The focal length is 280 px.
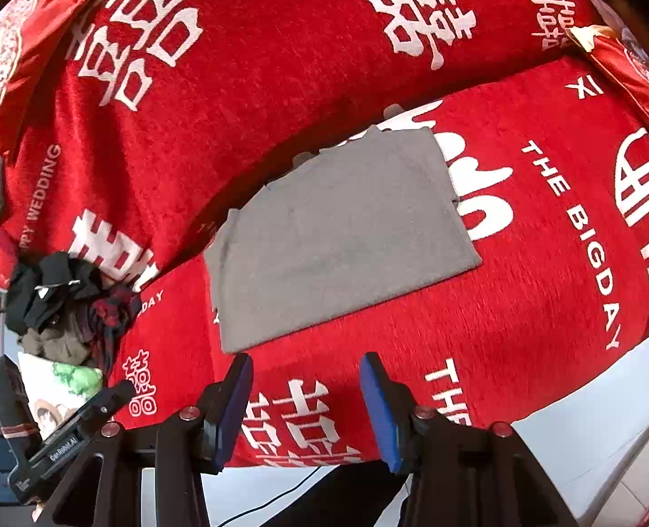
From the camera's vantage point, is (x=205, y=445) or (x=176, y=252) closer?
(x=205, y=445)

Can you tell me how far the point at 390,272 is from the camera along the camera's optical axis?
0.353 m

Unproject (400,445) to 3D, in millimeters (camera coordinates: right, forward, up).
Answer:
(23, 66, -52)

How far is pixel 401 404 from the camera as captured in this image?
82mm

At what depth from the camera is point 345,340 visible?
360 millimetres

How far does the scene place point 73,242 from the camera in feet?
1.605

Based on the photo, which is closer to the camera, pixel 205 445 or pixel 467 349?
pixel 205 445

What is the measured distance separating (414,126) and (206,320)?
547 mm

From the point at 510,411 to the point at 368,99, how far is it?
1.646ft

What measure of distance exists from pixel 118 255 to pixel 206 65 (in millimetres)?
504

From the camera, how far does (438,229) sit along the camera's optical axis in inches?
13.23

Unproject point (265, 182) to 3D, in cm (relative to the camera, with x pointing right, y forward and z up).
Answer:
(-11.4, 52.7, 16.2)

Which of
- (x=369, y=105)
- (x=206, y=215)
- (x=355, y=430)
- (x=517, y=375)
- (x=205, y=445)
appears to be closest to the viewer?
(x=205, y=445)

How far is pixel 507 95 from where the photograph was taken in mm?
354

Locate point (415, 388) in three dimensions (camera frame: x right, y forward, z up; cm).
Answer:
(11.5, 30.6, -15.1)

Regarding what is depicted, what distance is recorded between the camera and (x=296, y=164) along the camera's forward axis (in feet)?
1.685

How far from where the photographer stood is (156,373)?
0.537 m

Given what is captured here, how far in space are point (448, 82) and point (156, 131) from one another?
0.512 meters

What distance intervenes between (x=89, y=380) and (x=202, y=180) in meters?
0.752

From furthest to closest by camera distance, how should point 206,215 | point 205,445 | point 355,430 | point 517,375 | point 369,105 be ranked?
1. point 206,215
2. point 369,105
3. point 355,430
4. point 517,375
5. point 205,445

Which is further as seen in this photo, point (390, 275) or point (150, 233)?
point (150, 233)

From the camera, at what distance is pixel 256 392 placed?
15.92 inches
